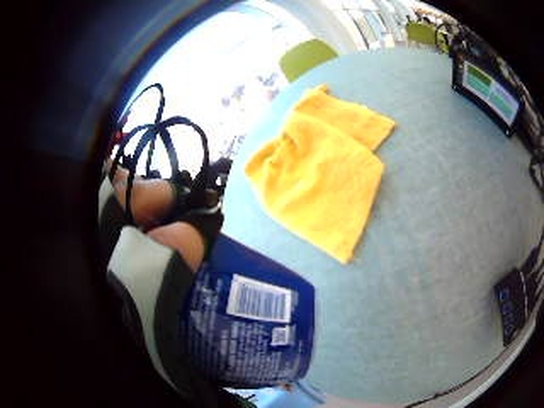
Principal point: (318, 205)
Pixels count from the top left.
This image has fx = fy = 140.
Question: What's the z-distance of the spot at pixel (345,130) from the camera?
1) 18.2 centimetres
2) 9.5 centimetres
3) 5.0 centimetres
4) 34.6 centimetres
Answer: 1

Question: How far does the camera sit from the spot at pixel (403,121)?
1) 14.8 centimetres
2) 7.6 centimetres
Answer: 1

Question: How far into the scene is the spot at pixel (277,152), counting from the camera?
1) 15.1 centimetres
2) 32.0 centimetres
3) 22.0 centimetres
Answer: 3

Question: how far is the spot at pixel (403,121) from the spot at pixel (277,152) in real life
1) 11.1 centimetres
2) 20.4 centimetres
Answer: 2

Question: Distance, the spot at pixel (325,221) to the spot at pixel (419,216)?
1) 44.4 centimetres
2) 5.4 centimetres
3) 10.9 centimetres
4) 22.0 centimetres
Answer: 3

